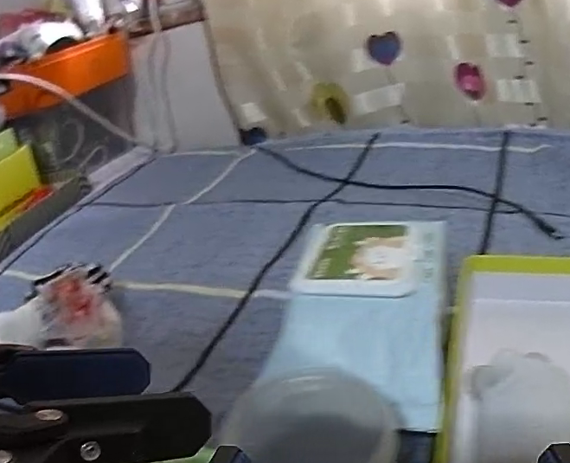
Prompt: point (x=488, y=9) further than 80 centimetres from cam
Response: No

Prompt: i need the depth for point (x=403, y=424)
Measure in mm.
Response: 226 millimetres

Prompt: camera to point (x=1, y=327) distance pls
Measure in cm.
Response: 36 centimetres

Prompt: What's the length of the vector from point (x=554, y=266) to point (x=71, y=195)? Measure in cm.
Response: 65 centimetres

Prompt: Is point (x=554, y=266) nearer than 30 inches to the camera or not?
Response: Yes

